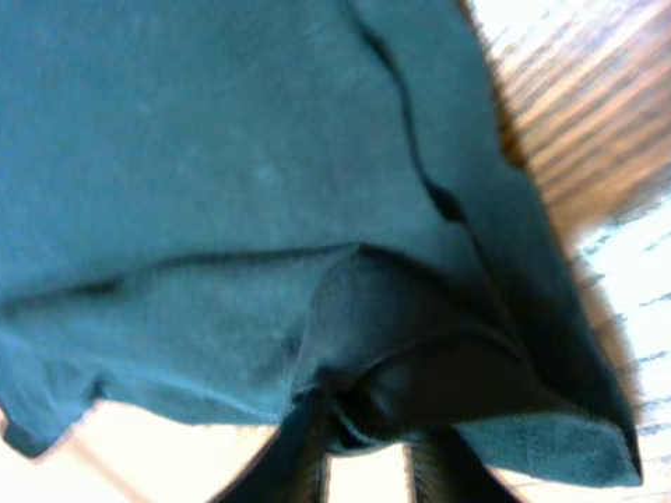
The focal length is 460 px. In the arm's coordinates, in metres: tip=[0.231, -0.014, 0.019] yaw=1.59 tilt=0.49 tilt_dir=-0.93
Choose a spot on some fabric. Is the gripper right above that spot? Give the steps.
Fabric: at (235, 218)
Going straight down, the gripper lands at: (374, 397)
Error right in the picture ≈ -0.049 m
Error up in the picture ≈ 0.018 m
Picture right, in the arm's axes = (cos(yaw), sin(yaw)) = (cos(1.59), sin(1.59)) = (-0.019, 1.000)
Picture up, in the arm's axes = (-sin(yaw), cos(yaw)) = (-1.000, -0.019)
Move = error right * picture right + error up * picture up = -0.049 * (-0.019, 1.000) + 0.018 * (-1.000, -0.019) = (-0.017, -0.049) m
New position = tip + move = (0.231, -0.014) + (-0.017, -0.049) = (0.214, -0.063) m
Length of the move = sqrt((-0.017)^2 + (-0.049)^2) = 0.052 m
Lined up (within 0.02 m)? 0.052 >= 0.02, so no
